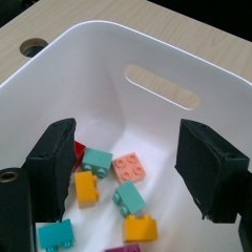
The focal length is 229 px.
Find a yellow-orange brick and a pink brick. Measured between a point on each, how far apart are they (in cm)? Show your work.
Yellow-orange brick: pixel (87, 187), depth ≈ 24.0 cm
Pink brick: pixel (128, 168), depth ≈ 26.9 cm
Difference across the image ≈ 4.8 cm
Depth difference = 26.9 - 24.0 = 2.9 cm
Distance = √(difference across the image² + depth difference²) = √(4.8² + 2.9²) = 5.6 cm
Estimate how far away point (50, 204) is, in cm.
7.7
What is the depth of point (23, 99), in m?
0.190
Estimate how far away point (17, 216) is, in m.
0.054
